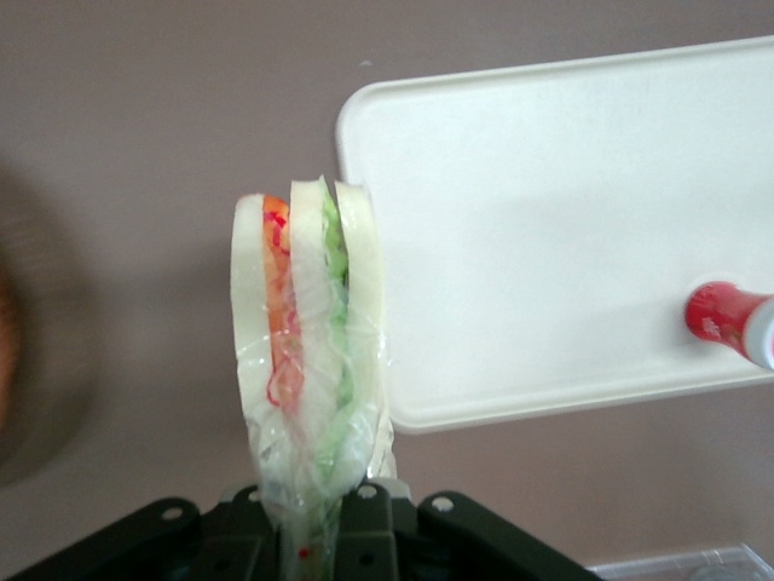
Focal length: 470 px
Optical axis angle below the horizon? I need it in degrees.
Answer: 79
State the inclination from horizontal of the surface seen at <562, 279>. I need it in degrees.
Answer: 0
